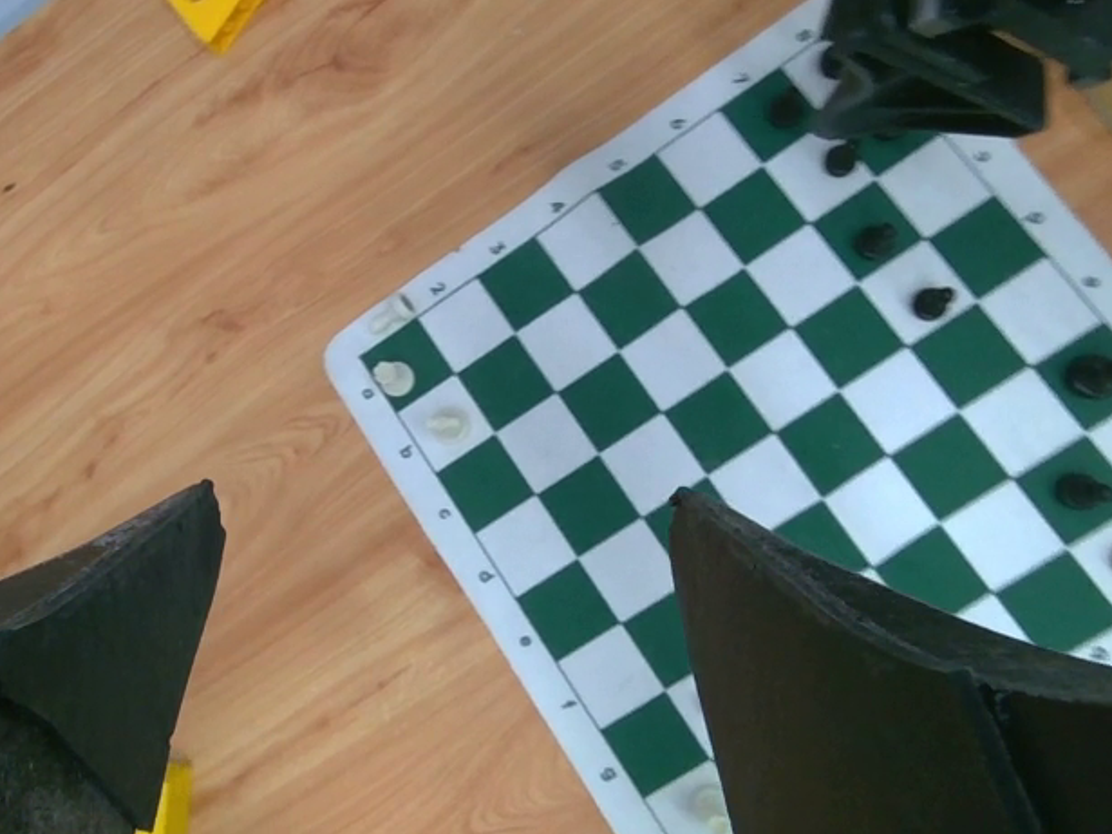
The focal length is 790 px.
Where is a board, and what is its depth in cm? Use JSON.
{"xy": [659, 341], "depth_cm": 38.6}
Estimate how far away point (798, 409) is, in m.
0.37
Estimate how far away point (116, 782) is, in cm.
10.3
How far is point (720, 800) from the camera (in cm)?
36.2
